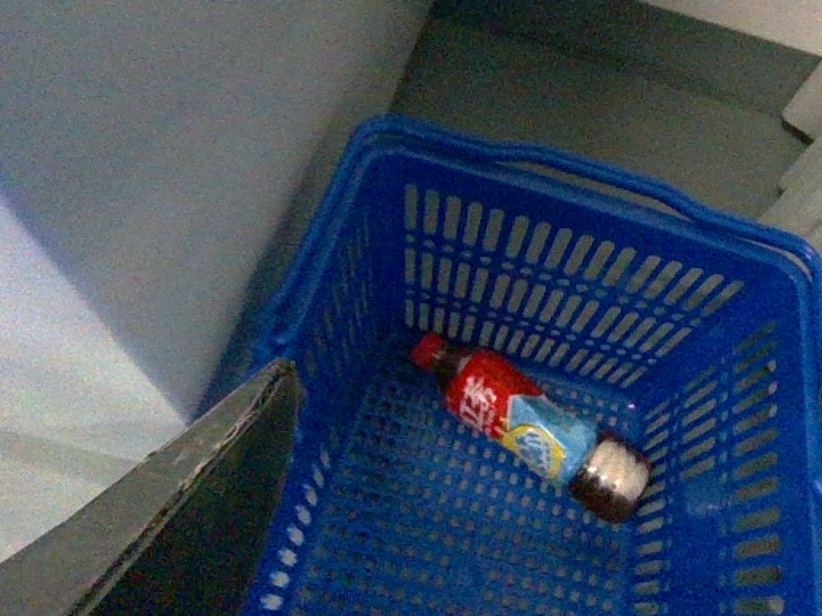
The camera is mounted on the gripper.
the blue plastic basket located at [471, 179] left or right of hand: left
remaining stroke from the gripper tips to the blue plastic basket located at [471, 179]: 306mm
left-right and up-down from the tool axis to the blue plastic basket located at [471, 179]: 29mm to the left, 104mm down
